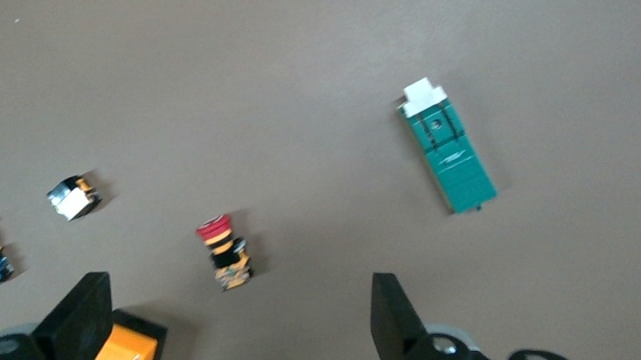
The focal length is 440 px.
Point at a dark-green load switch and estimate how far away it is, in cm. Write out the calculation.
Location: (429, 113)
Opposite edges: (413, 83), (478, 208)
Size in pixels = sqrt((478 - 413)**2 + (208 - 83)**2) = 141 px
Real size ~ 13.7 cm
Depth = focal length * real size / size in pixels = 440 * 13.7 / 141 = 42.8 cm
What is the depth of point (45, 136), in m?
0.535
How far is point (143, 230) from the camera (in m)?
0.520
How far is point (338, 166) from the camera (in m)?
0.476
